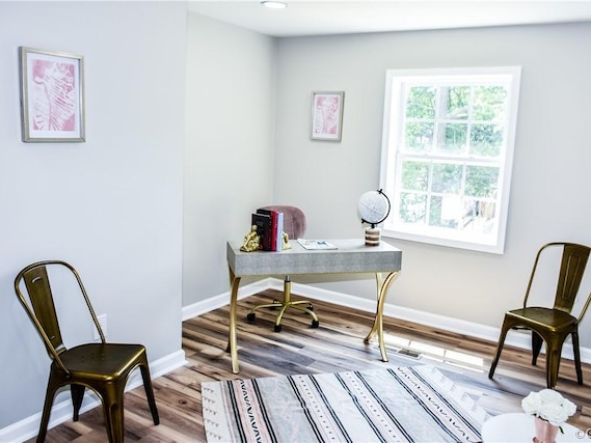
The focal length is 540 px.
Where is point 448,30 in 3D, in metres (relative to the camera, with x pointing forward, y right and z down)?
(4.03, 1.15, -1.44)

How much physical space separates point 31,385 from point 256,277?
8.62 feet

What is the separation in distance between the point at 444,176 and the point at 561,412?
8.96ft

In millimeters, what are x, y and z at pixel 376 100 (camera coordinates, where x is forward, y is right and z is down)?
(4457, 674, -1010)

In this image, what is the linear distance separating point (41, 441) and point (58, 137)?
1426 millimetres

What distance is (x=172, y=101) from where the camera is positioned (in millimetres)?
3210

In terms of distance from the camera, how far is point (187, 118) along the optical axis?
4.11 meters

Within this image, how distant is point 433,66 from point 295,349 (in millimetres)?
2379

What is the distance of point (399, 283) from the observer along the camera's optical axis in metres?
4.51

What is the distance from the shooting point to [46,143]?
257 cm

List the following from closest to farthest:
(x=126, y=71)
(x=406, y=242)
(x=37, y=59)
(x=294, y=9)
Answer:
1. (x=37, y=59)
2. (x=126, y=71)
3. (x=294, y=9)
4. (x=406, y=242)

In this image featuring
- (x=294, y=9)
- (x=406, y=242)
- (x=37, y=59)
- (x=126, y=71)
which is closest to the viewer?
(x=37, y=59)

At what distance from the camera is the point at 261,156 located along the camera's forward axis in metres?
4.96

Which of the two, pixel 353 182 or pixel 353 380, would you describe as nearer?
pixel 353 380

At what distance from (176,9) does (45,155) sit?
1180 millimetres

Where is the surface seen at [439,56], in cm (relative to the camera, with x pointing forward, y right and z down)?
(410, 111, -127)

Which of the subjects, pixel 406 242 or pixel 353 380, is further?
pixel 406 242

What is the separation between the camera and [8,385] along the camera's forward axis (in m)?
2.57

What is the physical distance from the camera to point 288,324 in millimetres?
4296

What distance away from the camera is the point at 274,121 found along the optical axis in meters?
5.04

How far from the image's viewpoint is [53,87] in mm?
2542

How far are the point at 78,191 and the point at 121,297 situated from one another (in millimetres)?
664

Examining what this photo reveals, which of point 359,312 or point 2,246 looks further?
point 359,312
